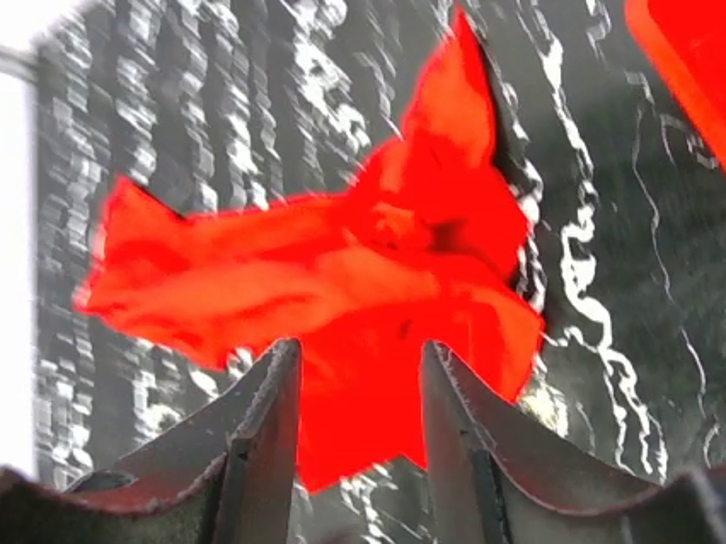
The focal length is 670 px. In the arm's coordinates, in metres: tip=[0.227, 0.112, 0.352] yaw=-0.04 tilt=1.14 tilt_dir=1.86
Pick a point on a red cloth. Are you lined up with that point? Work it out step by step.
Red cloth: at (380, 268)
Where the gripper would land if lowered vertically: (676, 373)
Error right in the picture ≈ -0.173 m
Error up in the picture ≈ 0.076 m
Picture right, in the arm's axes = (cos(yaw), sin(yaw)) = (cos(-0.04), sin(-0.04)) = (0.999, -0.040)
Picture up, in the arm's axes = (-sin(yaw), cos(yaw)) = (0.040, 0.999)
Move = error right · picture right + error up · picture up = -0.173 · (0.999, -0.040) + 0.076 · (0.040, 0.999) = (-0.170, 0.083) m
Target = tip + move = (0.227, 0.112) + (-0.170, 0.083) = (0.057, 0.195) m
Length of the move = √((-0.170)² + 0.083²) = 0.189 m
Lined up (within 0.02 m)? 0.189 ≥ 0.02, so no
